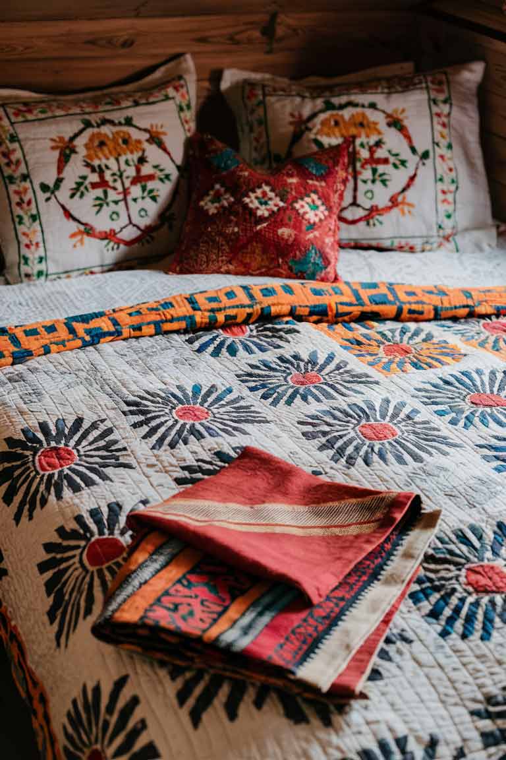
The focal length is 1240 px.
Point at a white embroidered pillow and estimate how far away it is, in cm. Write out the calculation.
Location: (385, 151)
Edges: (221, 85), (487, 194)
Size in the image = √((487 − 221)² + (194 − 85)²) = 287 px
Actual size ≈ 70.2 cm
Depth = focal length × actual size / size in the image = 1240 × 70.2 / 287 = 303.3 cm
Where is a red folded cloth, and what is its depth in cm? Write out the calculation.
Location: (269, 574)
Edges: (109, 593), (418, 559)
Size in the image = √((418 − 109)² + (593 − 559)²) = 311 px
Actual size ≈ 40.6 cm
Depth = focal length × actual size / size in the image = 1240 × 40.6 / 311 = 161.9 cm
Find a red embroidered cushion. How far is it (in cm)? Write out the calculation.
Location: (262, 215)
Edges: (186, 216), (338, 212)
Size in the image = √((338 − 186)² + (216 − 212)²) = 152 px
Actual size ≈ 33.6 cm
Depth = focal length × actual size / size in the image = 1240 × 33.6 / 152 = 274.1 cm
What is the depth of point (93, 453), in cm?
197.5
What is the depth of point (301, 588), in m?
1.57
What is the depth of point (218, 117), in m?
3.23
